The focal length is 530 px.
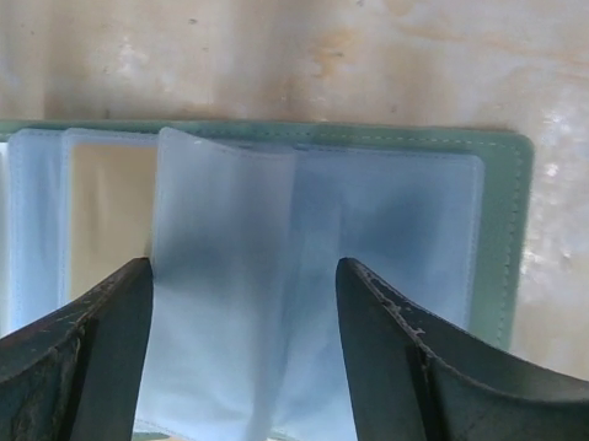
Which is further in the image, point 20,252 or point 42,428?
point 20,252

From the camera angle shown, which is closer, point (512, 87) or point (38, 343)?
point (38, 343)

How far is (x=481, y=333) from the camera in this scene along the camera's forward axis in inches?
6.22

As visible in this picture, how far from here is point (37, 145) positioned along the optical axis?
0.464 feet

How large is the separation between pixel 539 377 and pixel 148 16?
0.137 metres

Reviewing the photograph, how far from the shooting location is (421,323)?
98 millimetres

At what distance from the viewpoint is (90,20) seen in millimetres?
156

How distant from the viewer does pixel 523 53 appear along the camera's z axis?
0.139 metres

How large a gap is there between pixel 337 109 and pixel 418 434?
9.5 centimetres

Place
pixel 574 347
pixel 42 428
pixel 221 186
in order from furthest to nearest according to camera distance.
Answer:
pixel 574 347 → pixel 221 186 → pixel 42 428

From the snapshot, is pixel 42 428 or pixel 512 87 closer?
pixel 42 428

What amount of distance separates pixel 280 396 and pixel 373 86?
0.304 feet

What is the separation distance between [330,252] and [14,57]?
0.390 ft

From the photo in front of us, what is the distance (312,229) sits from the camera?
149mm

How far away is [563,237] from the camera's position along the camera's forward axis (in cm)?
14.9

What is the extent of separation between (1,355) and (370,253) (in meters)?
0.098

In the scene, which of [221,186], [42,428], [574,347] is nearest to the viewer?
[42,428]

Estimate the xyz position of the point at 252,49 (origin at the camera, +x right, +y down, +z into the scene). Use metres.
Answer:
(-0.012, -0.049, 0.151)

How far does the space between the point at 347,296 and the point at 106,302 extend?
60mm

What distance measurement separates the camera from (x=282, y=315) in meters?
0.148

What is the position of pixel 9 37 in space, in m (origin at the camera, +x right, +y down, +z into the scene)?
(-0.092, -0.059, 0.162)

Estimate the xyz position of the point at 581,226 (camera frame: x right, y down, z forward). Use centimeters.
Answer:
(7.7, 0.1, 14.8)

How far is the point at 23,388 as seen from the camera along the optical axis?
6.4 centimetres
